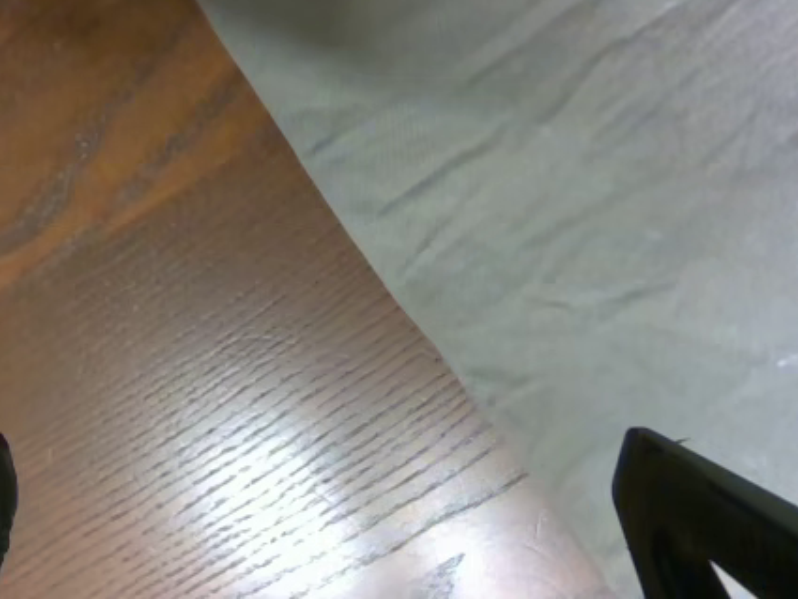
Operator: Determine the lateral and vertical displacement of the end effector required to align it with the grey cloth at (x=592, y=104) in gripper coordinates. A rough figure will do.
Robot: right 9 cm and up 4 cm
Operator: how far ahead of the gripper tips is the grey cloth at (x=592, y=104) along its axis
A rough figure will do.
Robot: about 12 cm
